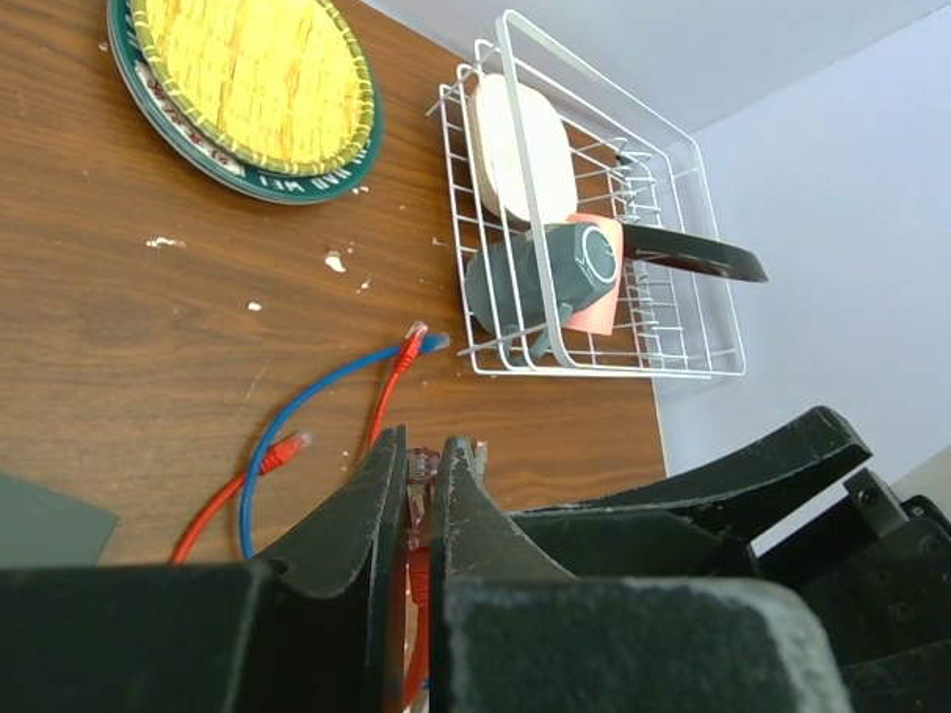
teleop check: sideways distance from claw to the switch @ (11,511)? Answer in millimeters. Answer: left 199
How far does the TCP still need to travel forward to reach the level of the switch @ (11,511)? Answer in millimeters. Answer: 52
